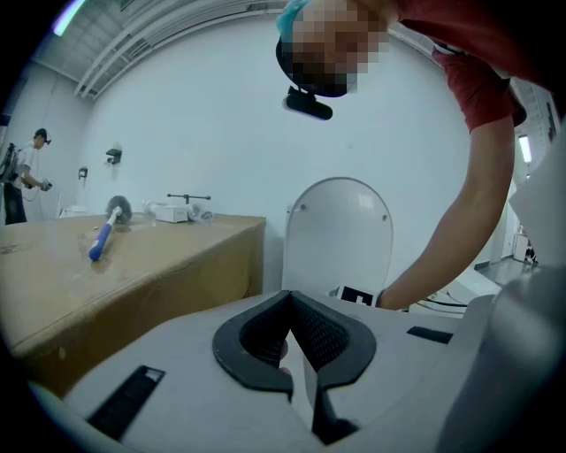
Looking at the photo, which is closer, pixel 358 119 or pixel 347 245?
pixel 347 245

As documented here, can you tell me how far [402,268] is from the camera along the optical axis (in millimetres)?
637

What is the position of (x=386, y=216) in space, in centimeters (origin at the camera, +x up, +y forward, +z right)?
(2.9, 36.9, 32.7)

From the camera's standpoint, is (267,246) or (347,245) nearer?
(347,245)

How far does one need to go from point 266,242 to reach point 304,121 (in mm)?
619

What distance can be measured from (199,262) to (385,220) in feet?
1.59

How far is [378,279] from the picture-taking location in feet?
1.23

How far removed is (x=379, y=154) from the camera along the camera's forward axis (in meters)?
0.56

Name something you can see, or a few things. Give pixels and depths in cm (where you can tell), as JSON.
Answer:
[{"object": "upright lid", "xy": [337, 234], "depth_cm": 38.6}, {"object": "blue-handled brush", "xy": [103, 236]}, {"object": "person", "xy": [22, 181]}, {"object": "large cardboard box", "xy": [133, 265]}]

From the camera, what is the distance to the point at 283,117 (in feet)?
1.79

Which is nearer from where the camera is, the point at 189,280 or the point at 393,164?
the point at 189,280

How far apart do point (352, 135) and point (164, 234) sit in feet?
2.68

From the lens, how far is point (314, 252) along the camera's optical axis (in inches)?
15.13

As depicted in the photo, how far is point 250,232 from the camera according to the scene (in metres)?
0.37

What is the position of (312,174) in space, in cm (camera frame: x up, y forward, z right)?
(23.2, 58.4, 12.6)

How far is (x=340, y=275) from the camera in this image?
38.8cm

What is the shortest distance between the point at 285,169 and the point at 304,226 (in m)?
0.34

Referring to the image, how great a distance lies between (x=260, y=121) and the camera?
551mm
